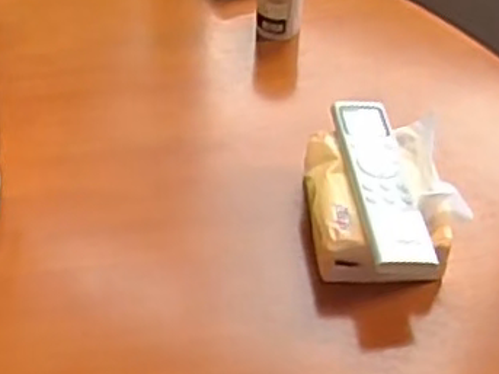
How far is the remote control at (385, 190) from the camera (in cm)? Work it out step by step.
Edges: (358, 101), (412, 280)
True size across the view ~ 14.2 cm
Size in the image = sqrt((412 - 358)**2 + (280 - 101)**2) = 187 px
Focal length ~ 830 px
Depth = focal length * true size / size in the image = 830 * 14.2 / 187 = 63.0 cm
